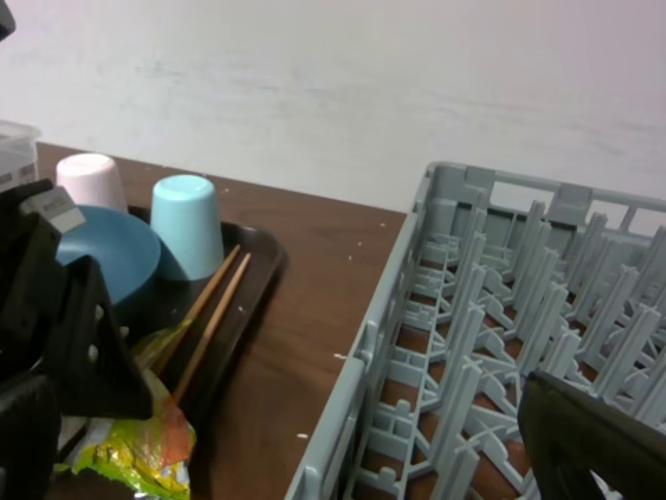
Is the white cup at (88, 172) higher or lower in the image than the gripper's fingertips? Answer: higher
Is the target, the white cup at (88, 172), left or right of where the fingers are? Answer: left
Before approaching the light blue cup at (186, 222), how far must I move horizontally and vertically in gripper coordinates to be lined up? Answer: 9.7 centimeters to the left, 7.7 centimeters down
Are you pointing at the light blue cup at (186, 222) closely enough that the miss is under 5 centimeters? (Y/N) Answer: N
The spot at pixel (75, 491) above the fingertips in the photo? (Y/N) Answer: N
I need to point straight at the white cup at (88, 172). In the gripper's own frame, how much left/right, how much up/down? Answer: 20.2 centimeters to the left, 4.4 centimeters down
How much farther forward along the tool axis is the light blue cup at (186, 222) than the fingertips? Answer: approximately 30.8 centimeters
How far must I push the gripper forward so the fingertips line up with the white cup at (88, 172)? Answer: approximately 35.7 centimeters
